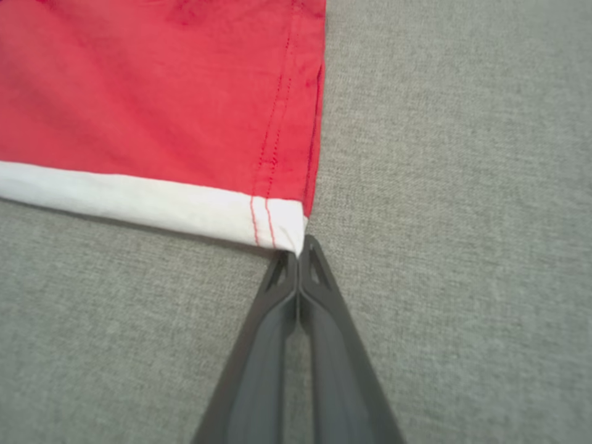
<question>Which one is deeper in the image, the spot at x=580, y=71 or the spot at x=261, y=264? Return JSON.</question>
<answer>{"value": "spot at x=580, y=71"}</answer>
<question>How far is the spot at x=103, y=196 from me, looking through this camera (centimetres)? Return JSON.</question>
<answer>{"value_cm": 11.4}</answer>
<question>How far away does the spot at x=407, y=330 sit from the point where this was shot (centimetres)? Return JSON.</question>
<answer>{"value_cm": 9.1}</answer>
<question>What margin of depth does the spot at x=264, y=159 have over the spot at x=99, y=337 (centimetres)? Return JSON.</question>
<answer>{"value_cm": 2.6}</answer>
